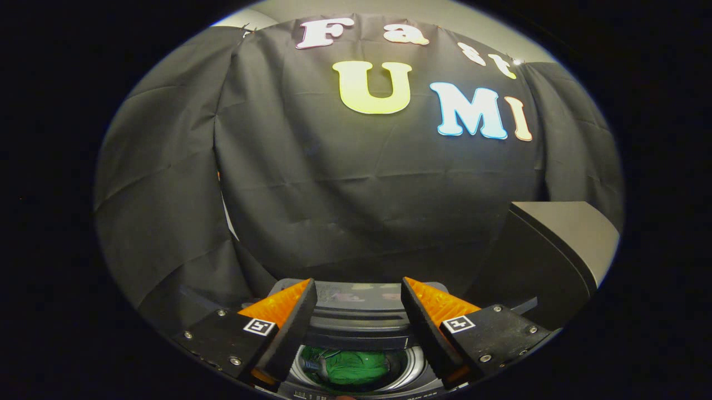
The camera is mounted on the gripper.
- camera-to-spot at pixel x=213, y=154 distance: 17.9 in.
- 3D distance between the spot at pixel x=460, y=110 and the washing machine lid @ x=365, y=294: 32.9 in.
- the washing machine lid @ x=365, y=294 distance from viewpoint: 12.3 in.
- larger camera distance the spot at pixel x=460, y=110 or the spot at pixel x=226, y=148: The spot at pixel x=460, y=110.
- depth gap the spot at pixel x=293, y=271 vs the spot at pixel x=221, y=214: 8.4 in.
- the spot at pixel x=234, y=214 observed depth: 22.6 in.
